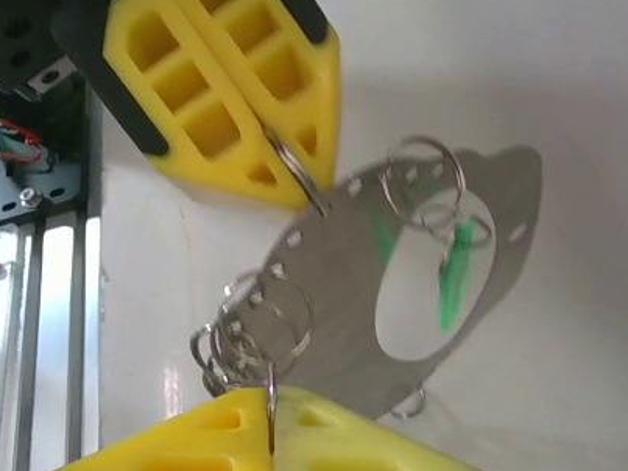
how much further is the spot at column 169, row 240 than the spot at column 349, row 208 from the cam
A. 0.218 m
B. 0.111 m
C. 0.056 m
A
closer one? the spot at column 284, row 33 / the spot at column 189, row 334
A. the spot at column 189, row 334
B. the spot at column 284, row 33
B
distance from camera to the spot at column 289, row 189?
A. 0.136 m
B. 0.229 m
A
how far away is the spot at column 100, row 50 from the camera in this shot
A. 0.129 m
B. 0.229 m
A
